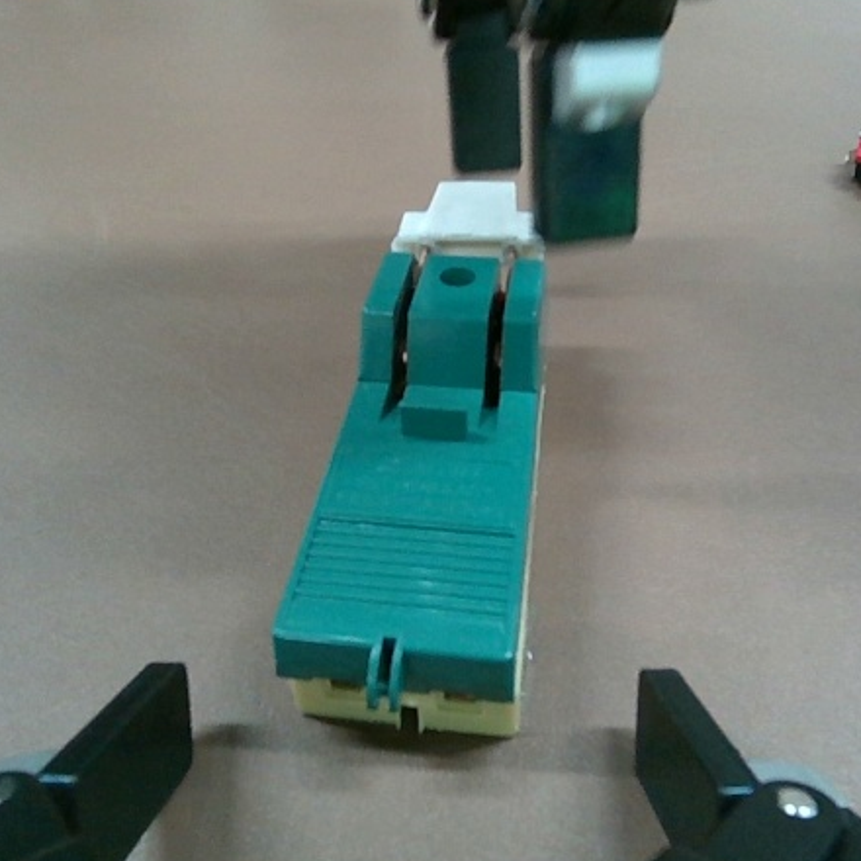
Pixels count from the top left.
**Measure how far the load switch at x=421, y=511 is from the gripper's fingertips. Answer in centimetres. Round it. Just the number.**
5

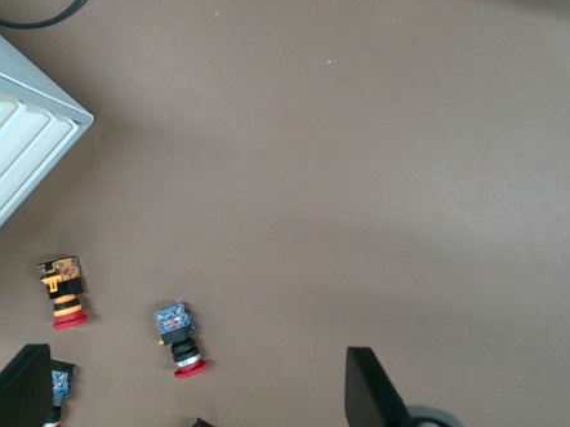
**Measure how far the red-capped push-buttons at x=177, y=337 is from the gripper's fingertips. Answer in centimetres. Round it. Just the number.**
39

